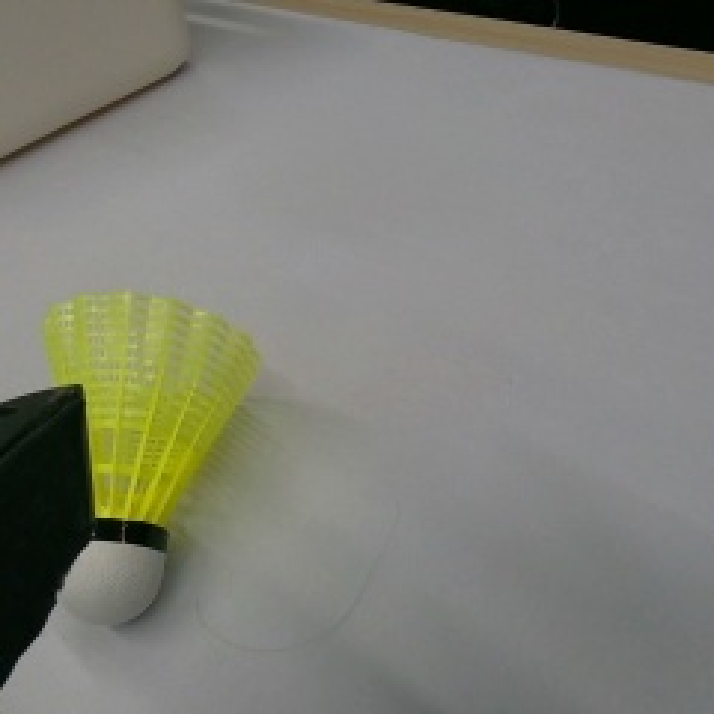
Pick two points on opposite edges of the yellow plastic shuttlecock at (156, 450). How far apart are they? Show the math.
Actual size ≈ 6.9 cm
Edge pixels: (148, 296), (163, 557)
Size in the image = √((163 - 148)² + (557 - 296)²) = 261 px
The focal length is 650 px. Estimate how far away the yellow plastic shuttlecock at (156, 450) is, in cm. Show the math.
Distance from the camera = focal length × actual size / size in the image = 650 × 6.9 / 261 = 17.2 cm
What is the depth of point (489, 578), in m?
0.164
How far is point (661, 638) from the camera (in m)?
0.149
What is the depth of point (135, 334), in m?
0.173
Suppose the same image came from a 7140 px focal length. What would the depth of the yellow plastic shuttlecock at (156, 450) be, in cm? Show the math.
Distance from the camera = focal length × actual size / size in the image = 7140 × 6.9 / 261 = 188.8 cm
